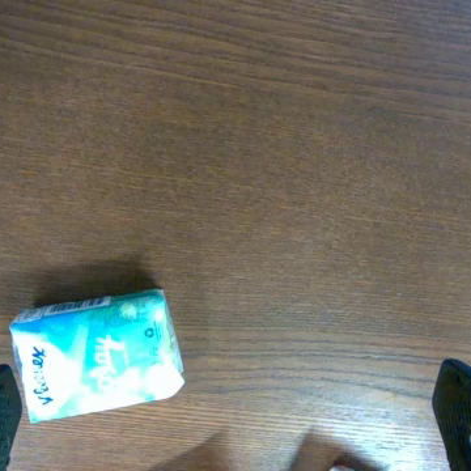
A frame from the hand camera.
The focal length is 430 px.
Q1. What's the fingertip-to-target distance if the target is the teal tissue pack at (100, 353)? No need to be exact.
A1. About 125 mm

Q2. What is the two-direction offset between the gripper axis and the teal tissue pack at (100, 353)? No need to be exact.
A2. Left 61 mm / down 67 mm

